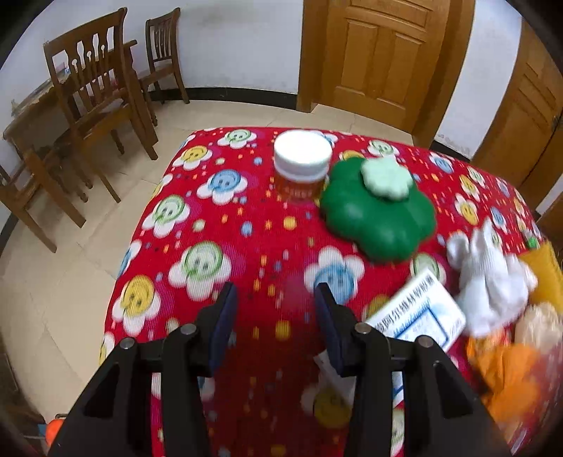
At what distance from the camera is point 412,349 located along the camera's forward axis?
0.213 ft

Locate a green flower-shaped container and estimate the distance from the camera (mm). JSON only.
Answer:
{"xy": [378, 211], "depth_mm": 129}

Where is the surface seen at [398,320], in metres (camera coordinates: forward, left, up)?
(0.094, -0.063, -0.046)

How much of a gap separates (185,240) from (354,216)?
0.115 m

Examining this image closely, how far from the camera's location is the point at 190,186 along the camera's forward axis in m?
0.172

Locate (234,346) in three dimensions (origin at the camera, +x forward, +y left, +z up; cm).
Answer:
(10.6, 2.4, -6.2)

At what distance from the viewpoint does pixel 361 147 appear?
0.206 m

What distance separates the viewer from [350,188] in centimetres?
13.8

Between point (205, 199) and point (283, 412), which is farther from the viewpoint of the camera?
point (205, 199)

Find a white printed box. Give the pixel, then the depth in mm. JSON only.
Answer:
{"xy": [419, 316], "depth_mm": 95}

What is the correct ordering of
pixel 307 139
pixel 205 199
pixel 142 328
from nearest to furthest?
1. pixel 142 328
2. pixel 307 139
3. pixel 205 199

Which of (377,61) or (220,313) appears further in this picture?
(377,61)

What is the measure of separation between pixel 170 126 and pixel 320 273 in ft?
5.359

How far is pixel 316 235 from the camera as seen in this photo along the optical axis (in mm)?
147

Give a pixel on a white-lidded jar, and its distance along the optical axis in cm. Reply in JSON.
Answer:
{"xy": [302, 165], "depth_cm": 13.2}

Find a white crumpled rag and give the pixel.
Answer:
(488, 267)

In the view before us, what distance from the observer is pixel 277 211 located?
0.158 m

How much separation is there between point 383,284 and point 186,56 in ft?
6.389

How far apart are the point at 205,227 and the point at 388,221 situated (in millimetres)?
124

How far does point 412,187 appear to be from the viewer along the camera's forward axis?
144 mm

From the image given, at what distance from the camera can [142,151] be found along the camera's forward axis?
1138mm
